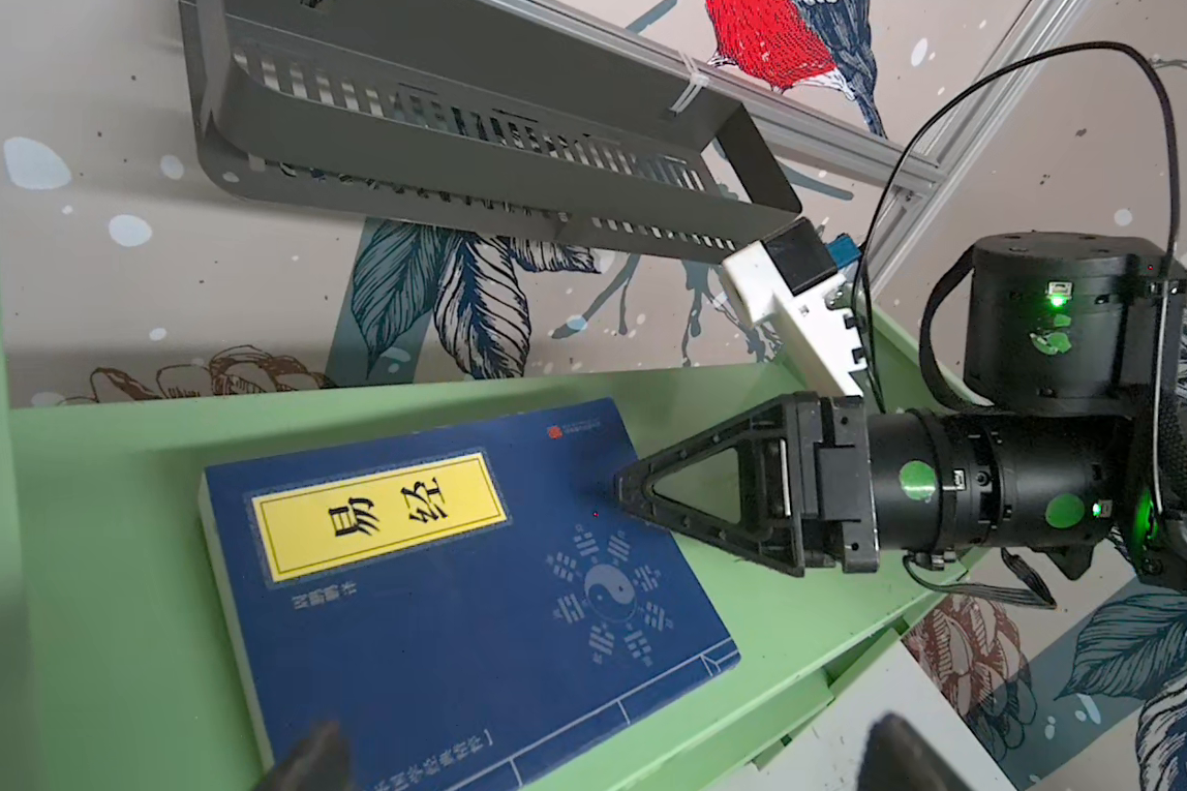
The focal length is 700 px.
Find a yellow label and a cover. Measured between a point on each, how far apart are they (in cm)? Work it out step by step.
Yellow label: at (362, 517), depth: about 25.7 cm
Cover: at (452, 604), depth: about 25.0 cm
Difference across the image: about 4.4 cm
Depth difference = 25.7 - 25.0 = 0.7 cm
Distance = sqrt(difference across the image^2 + depth difference^2) = sqrt(4.4^2 + 0.7^2) = 4.5 cm
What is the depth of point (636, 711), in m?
0.260
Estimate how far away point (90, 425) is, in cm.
25.5
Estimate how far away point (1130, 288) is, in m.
0.256
